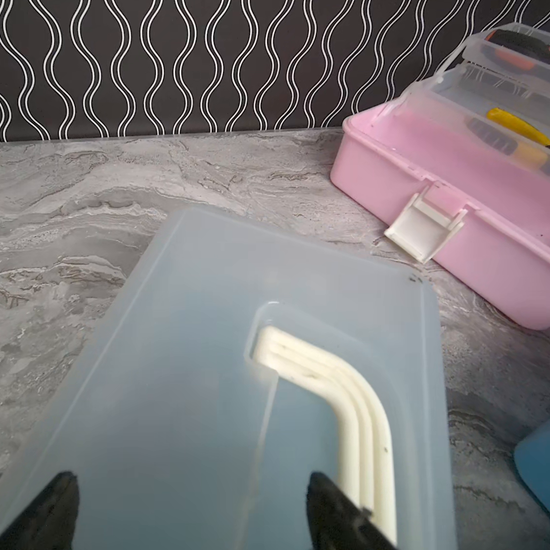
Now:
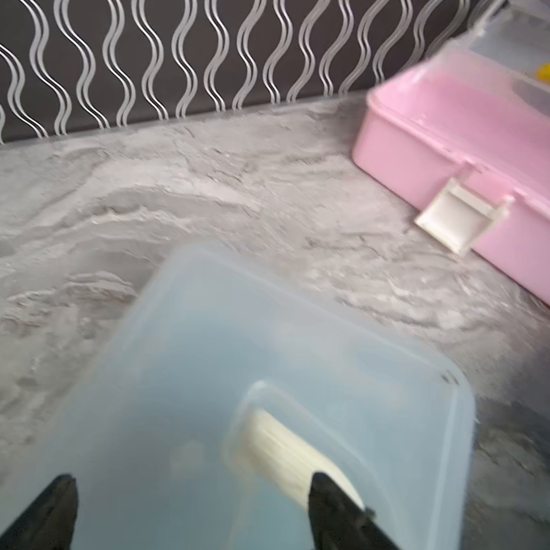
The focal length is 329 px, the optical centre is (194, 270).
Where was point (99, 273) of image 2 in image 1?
[90, 257]
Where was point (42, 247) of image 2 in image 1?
[37, 231]
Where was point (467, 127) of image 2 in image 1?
[430, 159]
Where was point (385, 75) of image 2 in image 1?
[360, 111]
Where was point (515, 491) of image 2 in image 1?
[472, 470]
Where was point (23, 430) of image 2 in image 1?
[3, 392]
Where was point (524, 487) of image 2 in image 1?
[480, 467]
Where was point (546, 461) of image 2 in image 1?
[499, 445]
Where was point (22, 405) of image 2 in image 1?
[4, 369]
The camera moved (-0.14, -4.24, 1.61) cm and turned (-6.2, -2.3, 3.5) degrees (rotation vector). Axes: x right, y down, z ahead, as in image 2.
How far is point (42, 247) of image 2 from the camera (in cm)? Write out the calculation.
In image 1: (37, 231)
Lens distortion: small
Without the rotation = (37, 231) rotated by (6.2, 2.3, -3.5) degrees = (47, 205)
Shift in y = 205 - 247 = -42 px
Pixels from centre = 205 - 270 = -65 px
Depth = (focal length · move down - pixels from centre · move ahead) / shift = (329 · (-4.24) - (-65) · 1.61) / (-42) = (-1394.96 - (-104.65)) / (-42) = -1290.31 / (-42) = 30.7 cm
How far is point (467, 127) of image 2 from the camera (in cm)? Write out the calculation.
In image 1: (430, 159)
Lens distortion: small, but non-square pixels can throw off triangulation
Estimated depth ≈ 35.8 cm
